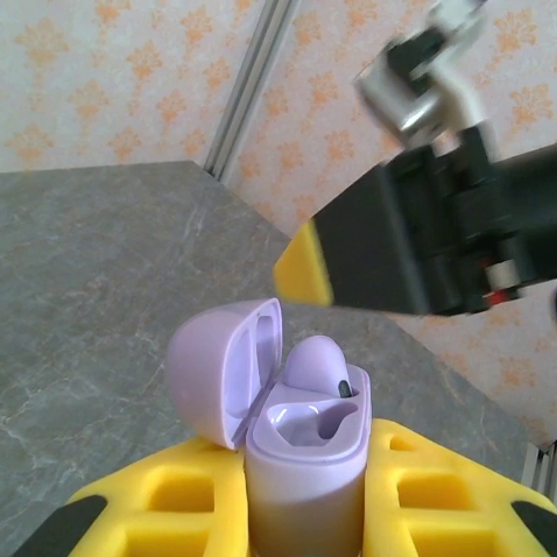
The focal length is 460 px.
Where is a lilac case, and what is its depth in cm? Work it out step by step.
Pixel: (302, 434)
Edge pixels: (194, 428), (369, 428)
Size in the image = 369 - 194 = 175 px
True size ≈ 2.9 cm
Distance from the camera = focal length * true size / size in the image = 460 * 2.9 / 175 = 7.6 cm
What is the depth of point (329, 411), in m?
0.085
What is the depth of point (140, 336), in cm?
45.9
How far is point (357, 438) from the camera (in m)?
0.073
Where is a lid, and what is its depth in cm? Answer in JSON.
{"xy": [225, 352], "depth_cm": 7.0}
